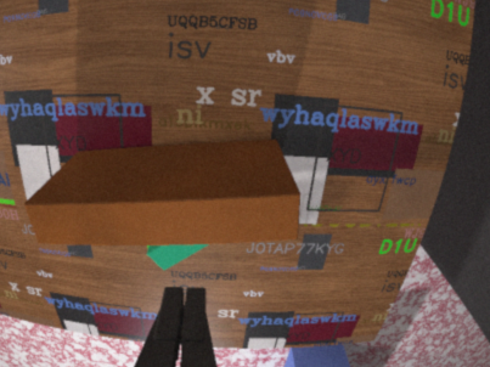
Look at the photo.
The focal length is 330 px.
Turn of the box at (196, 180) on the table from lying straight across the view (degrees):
2
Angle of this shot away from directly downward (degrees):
26
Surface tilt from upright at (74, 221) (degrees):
90
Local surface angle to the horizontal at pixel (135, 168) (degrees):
90
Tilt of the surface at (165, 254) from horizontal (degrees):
0
